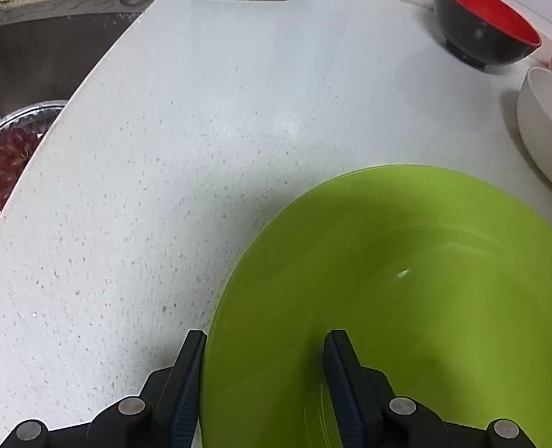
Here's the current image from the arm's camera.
Query: What distance is there between the spot at pixel [333, 236] and the spot at pixel [361, 410]? (Unit: millimeters)
Result: ~79 millimetres
Query: the spot at pixel [333, 236] vs the spot at pixel [361, 410], which is further away
Result: the spot at pixel [333, 236]
Query: As seen in the photo, which lies farther from the camera: the spot at pixel [44, 158] or the spot at pixel [127, 425]?
Result: the spot at pixel [44, 158]
Query: What's the length of the vector from the spot at pixel [44, 158] to the spot at pixel [467, 364]? (Unit: millimeters)
Result: ~252 millimetres
